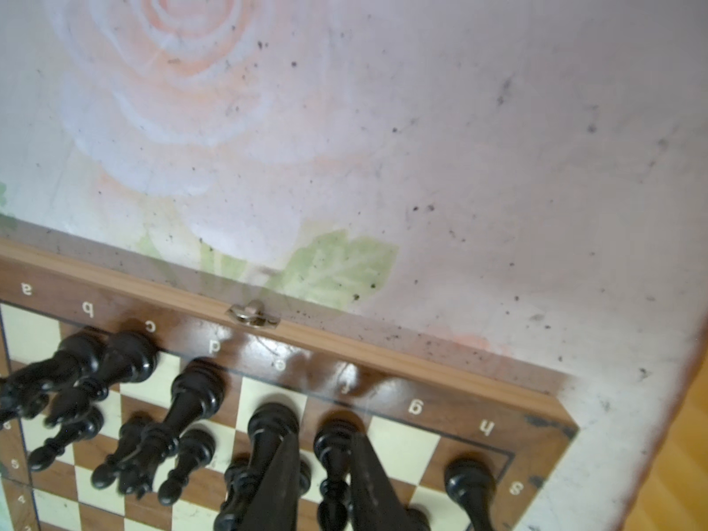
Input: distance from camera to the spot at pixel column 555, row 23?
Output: The camera is 8.9 centimeters from the spot at pixel column 555, row 23.
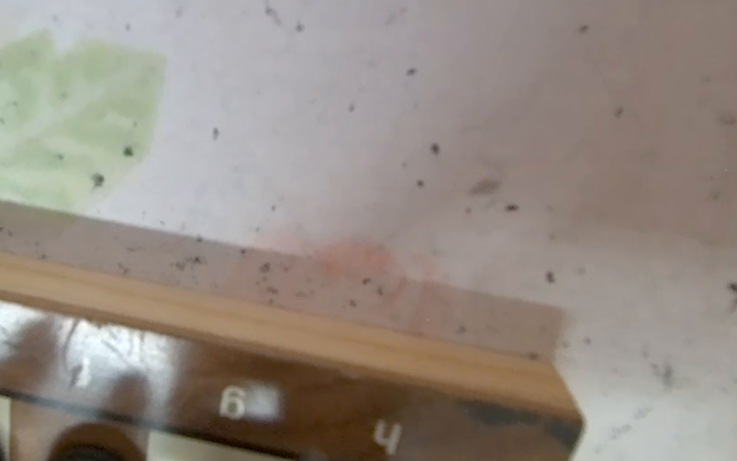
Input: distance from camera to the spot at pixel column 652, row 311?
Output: The camera is 11.8 centimeters from the spot at pixel column 652, row 311.
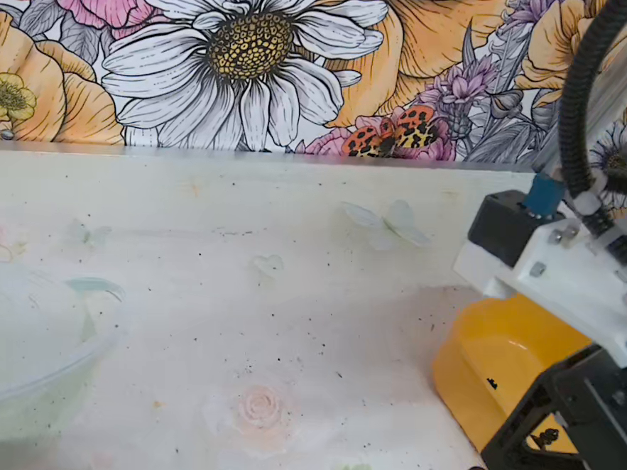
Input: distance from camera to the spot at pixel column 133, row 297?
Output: The camera is 43.2 centimeters from the spot at pixel column 133, row 297.
